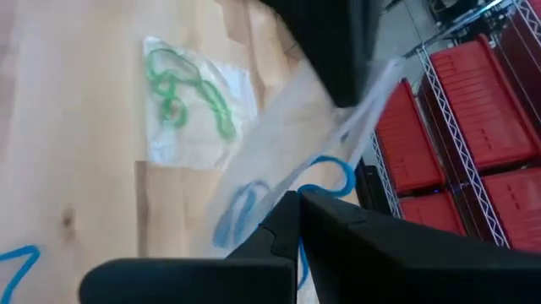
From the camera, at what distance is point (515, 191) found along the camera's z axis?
3.065 feet

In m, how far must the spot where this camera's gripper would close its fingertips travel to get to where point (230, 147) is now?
0.239

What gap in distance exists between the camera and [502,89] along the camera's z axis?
3.437 feet

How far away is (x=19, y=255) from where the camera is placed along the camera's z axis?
0.188 m

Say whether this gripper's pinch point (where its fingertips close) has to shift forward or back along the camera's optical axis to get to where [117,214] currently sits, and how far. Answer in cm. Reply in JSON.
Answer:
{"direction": "forward", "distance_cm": 12.5}

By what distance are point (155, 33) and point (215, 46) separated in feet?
0.277

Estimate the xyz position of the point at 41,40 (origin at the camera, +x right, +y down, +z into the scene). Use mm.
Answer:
(-209, -102, 246)

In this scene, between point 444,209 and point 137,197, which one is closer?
point 137,197

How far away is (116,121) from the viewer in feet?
0.859

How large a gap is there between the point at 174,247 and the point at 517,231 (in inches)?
44.27

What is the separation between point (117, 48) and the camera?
11.41 inches

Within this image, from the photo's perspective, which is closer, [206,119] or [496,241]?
[206,119]

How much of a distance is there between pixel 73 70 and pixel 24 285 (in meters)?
0.182

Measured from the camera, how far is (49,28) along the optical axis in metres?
0.254

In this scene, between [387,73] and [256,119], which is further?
[256,119]

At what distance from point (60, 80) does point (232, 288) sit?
0.291 meters

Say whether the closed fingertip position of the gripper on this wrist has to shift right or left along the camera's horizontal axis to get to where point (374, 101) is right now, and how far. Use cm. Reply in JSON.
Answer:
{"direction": "right", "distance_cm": 3.2}

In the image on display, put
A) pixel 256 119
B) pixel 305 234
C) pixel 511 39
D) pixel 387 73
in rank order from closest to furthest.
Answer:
pixel 305 234 → pixel 387 73 → pixel 256 119 → pixel 511 39

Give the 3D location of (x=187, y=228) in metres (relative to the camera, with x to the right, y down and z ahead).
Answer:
(-0.083, 0.074, 0.268)

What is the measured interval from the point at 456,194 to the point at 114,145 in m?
1.283

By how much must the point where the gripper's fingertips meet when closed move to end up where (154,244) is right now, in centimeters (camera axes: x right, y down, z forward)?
(-11.6, 6.3, 13.6)

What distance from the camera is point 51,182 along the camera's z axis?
0.701 ft

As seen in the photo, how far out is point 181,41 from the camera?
350 millimetres

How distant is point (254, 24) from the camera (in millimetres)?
469

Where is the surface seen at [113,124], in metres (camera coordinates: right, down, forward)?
(-0.151, -0.028, 0.260)

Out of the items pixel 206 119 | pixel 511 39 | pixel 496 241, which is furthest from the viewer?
pixel 511 39

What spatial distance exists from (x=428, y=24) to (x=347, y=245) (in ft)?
14.889
